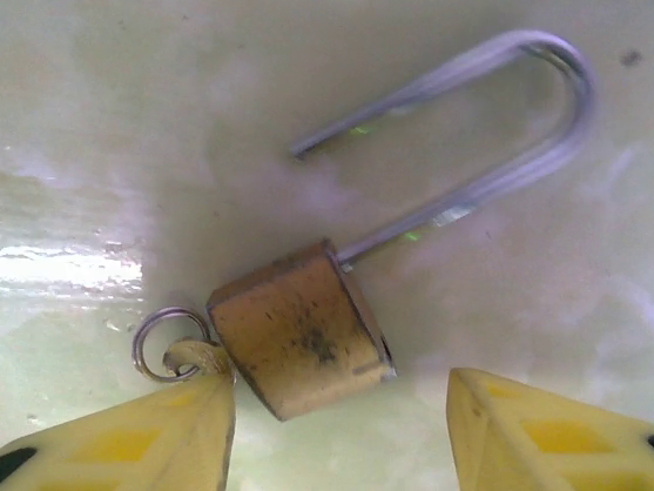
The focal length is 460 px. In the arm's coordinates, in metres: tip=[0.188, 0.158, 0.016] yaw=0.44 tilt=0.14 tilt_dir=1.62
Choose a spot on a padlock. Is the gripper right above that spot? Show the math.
Padlock: at (298, 331)
Going straight down, the gripper lands at: (340, 393)
Error right in the image ≈ -0.007 m
Error up in the image ≈ 0.018 m
Image right, in the arm's axes = (cos(yaw), sin(yaw)) = (cos(0.44), sin(0.44)) = (0.905, 0.426)
Image up, in the arm's axes = (-sin(yaw), cos(yaw)) = (-0.426, 0.905)
Move = error right × image right + error up × image up = -0.007 × (0.905, 0.426) + 0.018 × (-0.426, 0.905) = (-0.014, 0.013) m
New position = tip + move = (0.188, 0.158) + (-0.014, 0.013) = (0.174, 0.171) m
Length of the move = √((-0.014)² + 0.013²) = 0.019 m
Lined up (within 0.02 m)? 0.019 < 0.02, so yes
